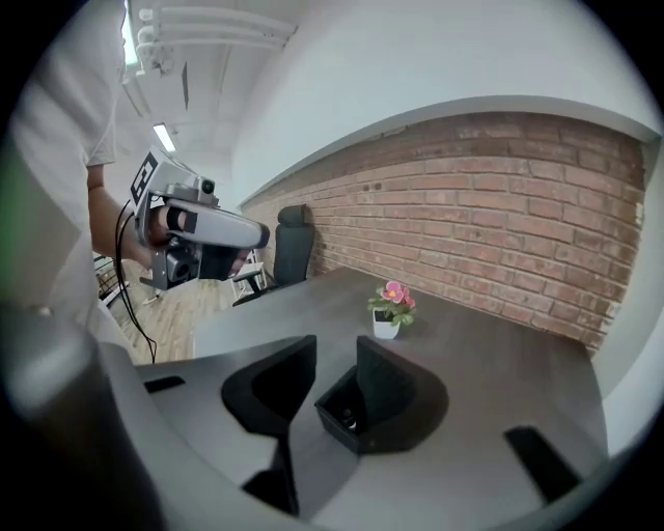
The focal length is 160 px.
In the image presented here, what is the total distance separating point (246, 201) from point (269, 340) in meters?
3.27

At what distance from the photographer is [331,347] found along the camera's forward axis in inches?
15.46

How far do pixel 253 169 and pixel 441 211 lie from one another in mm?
2218

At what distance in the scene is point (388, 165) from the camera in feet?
2.01

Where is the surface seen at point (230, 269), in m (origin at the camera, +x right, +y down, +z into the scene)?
(-0.121, 0.009, 0.162)

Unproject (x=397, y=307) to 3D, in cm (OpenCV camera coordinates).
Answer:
(15.4, 11.5, 36.4)

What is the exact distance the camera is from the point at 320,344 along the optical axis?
404 mm

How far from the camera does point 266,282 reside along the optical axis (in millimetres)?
2115

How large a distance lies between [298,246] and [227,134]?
411.6 cm

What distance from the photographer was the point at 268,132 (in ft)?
3.98

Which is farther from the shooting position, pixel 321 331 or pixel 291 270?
pixel 291 270

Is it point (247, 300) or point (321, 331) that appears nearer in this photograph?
point (321, 331)

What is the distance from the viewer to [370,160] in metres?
0.67

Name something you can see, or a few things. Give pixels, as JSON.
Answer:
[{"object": "marker", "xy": [351, 419]}]

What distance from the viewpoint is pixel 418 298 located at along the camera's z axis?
1.934 ft

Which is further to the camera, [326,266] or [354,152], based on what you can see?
[326,266]

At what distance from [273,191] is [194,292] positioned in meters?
2.48

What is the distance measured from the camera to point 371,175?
692 mm
